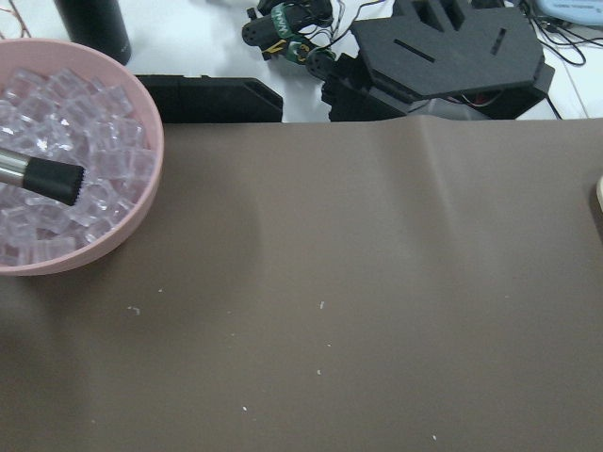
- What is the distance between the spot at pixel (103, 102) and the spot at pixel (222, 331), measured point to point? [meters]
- 0.224 m
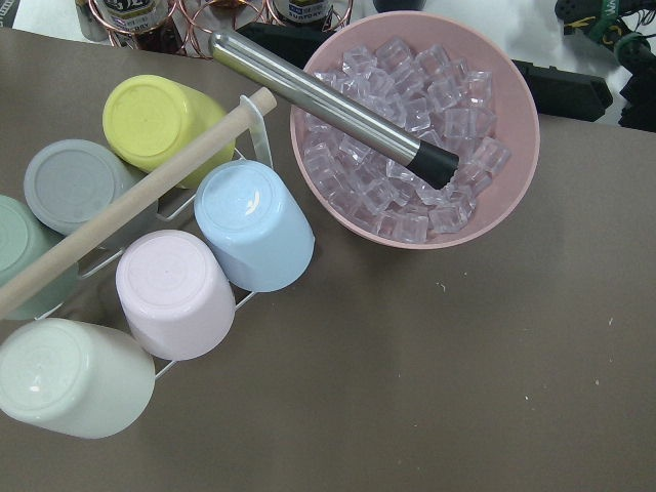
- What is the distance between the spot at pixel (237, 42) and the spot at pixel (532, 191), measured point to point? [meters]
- 0.315 m
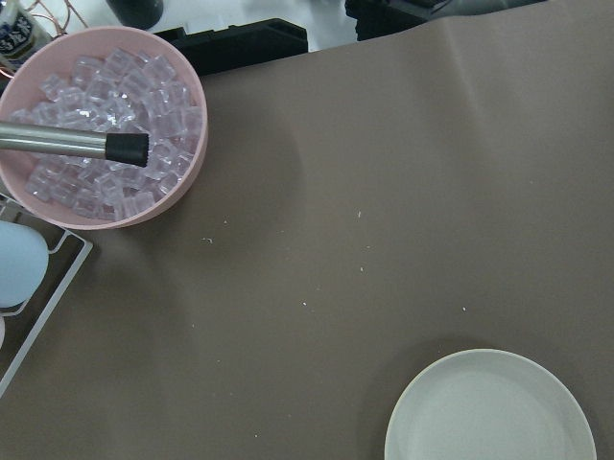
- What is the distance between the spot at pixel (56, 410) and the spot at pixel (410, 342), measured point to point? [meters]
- 0.372 m
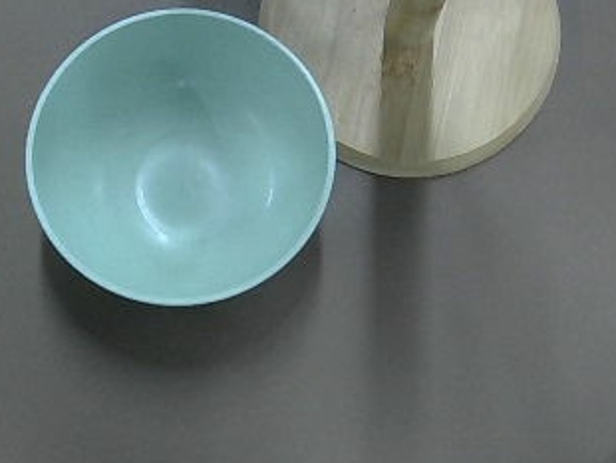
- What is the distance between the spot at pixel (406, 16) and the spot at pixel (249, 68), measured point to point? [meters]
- 0.077 m
